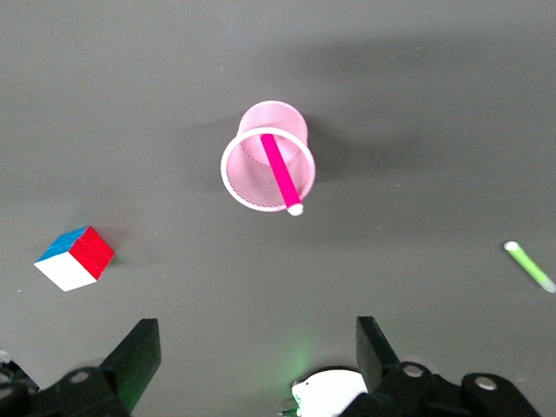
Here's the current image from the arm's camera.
Is the colour cube at (74,262) located on the left relative to the gripper in this image? Answer: yes
What is the current distance between the fingertips and the pink cup at (248,175) (cm)? Digits only. Answer: 24.0
Is the pink marker at (287,186) within 3 cm of the gripper's line of approach? Answer: no
if the hand moves 30 cm straight ahead, does it still fall short of the pink marker at (287,186) Answer: no
